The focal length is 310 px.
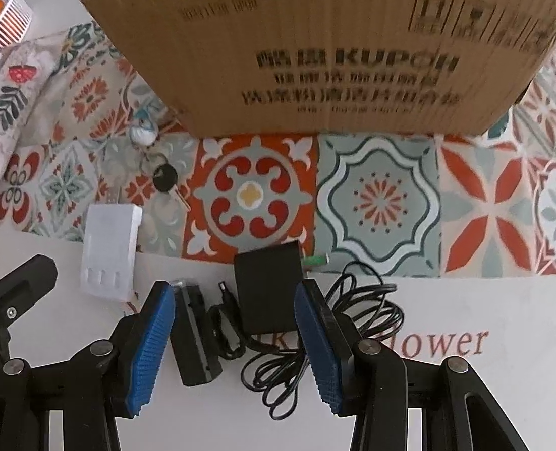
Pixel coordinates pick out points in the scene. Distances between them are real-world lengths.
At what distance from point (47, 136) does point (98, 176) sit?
0.109 m

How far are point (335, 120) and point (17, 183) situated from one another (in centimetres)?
33.8

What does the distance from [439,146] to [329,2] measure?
15.3cm

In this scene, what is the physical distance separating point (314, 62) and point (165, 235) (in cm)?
16.1

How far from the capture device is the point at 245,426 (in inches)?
7.50

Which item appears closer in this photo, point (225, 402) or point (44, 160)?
point (225, 402)

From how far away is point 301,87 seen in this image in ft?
0.522

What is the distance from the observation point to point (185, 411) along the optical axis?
197 mm

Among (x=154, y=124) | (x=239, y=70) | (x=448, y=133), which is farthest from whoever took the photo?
(x=154, y=124)

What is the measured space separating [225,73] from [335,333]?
133mm

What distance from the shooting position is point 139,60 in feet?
0.425

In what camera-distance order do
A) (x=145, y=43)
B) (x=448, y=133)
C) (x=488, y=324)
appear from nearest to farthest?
1. (x=145, y=43)
2. (x=488, y=324)
3. (x=448, y=133)

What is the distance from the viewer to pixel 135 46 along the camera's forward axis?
11.8 centimetres

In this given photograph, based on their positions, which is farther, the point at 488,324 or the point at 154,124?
the point at 154,124

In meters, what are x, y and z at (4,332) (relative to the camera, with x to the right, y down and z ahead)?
(-0.099, 0.043, 0.077)

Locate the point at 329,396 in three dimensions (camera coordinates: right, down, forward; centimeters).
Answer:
(1.6, 4.8, 7.8)

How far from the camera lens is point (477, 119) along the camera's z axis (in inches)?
6.85

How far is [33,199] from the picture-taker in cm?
25.0

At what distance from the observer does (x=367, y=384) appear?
0.072 metres

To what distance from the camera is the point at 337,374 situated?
0.248 feet

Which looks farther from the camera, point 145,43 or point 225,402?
point 225,402

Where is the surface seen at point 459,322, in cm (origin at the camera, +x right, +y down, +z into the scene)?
(13.0, 6.8, 18.5)

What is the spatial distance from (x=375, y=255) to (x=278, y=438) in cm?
14.6
